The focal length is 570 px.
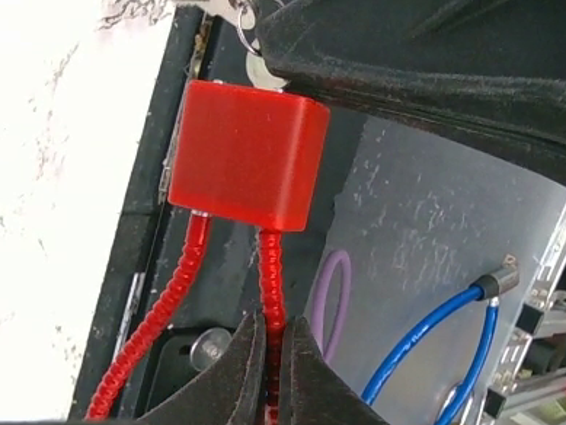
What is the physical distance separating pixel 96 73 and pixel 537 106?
8.15 inches

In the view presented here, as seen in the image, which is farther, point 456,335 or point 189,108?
point 456,335

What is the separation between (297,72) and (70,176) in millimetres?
170

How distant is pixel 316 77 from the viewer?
12.6 centimetres

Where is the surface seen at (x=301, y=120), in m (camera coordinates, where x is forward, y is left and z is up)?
(0.126, -0.004, 0.020)

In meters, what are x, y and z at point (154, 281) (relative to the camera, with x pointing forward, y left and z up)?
(0.315, 0.071, -0.038)

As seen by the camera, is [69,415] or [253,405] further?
[69,415]

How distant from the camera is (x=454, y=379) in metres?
0.607

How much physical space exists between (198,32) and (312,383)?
0.232 meters

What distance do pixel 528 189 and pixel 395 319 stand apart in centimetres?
20.8

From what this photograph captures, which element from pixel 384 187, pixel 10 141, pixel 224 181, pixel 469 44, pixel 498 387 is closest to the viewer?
pixel 469 44

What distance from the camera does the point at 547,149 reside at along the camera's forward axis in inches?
4.33

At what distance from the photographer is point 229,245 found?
0.339 m

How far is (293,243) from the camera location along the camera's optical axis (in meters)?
0.369

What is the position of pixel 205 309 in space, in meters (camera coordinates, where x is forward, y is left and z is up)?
(0.342, 0.046, -0.059)

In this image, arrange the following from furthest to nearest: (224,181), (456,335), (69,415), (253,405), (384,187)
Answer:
1. (456,335)
2. (384,187)
3. (69,415)
4. (224,181)
5. (253,405)

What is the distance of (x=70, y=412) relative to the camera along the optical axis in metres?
0.316

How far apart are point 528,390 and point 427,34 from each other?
724 mm

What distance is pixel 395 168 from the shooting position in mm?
414

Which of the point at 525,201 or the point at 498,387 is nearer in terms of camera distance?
the point at 525,201

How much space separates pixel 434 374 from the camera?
0.571 m

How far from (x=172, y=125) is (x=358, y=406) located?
240 mm

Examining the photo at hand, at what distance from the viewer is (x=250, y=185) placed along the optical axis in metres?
0.130
